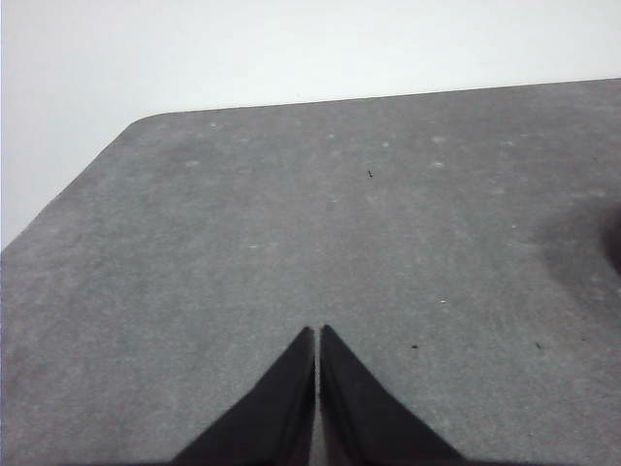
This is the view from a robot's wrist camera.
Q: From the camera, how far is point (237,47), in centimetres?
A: Around 65.2 centimetres.
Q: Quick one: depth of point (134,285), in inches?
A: Around 13.5 inches.
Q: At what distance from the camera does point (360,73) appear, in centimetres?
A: Around 67.9 centimetres.
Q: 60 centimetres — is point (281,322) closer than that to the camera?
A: Yes.
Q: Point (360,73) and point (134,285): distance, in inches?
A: Around 19.2 inches.
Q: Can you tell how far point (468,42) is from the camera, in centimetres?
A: Around 66.1 centimetres.
